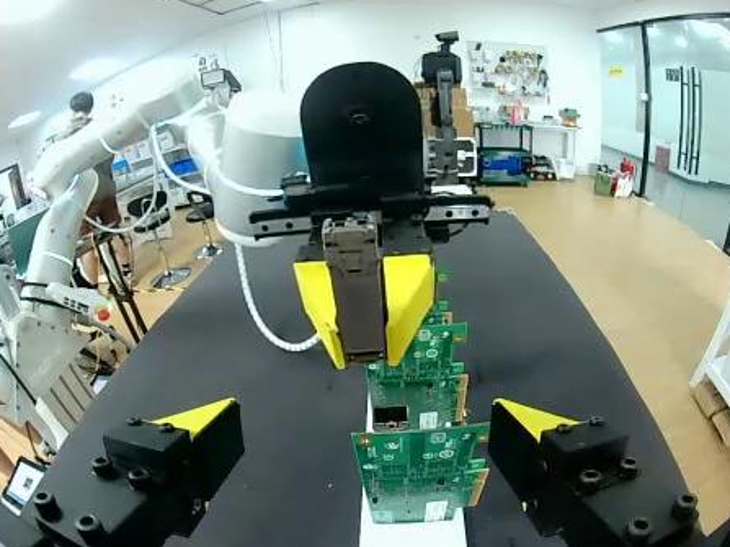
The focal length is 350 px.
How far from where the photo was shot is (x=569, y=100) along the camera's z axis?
137.99 inches

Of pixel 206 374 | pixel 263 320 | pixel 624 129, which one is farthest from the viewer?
pixel 624 129

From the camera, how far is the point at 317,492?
24.9 cm

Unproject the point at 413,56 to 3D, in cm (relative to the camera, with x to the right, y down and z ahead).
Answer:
(56.1, -262.8, 353.8)

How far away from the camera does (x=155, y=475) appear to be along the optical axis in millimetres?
58

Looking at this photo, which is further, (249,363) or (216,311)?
(216,311)

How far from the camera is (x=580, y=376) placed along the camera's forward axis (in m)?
0.316

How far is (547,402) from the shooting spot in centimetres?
29.7

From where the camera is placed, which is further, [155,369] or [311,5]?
[311,5]

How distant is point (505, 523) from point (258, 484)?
0.697ft

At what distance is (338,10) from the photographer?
10.953 feet

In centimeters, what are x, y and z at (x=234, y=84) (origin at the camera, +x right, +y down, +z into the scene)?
(-175.4, -252.8, 386.5)

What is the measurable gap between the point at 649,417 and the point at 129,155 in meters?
5.275

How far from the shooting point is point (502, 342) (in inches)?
15.39

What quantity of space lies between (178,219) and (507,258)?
15.152ft

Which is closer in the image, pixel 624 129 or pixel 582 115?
pixel 624 129

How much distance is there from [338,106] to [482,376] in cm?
30.3

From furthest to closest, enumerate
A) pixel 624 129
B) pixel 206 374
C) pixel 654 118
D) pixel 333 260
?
pixel 624 129 > pixel 654 118 > pixel 206 374 > pixel 333 260

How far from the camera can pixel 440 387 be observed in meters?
0.227

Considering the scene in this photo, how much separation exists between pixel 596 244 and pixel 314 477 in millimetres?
2647

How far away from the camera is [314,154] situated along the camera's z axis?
0.186m

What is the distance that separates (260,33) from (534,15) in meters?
3.511

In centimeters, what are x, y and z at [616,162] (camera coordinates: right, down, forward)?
(331.8, -152.1, 352.3)
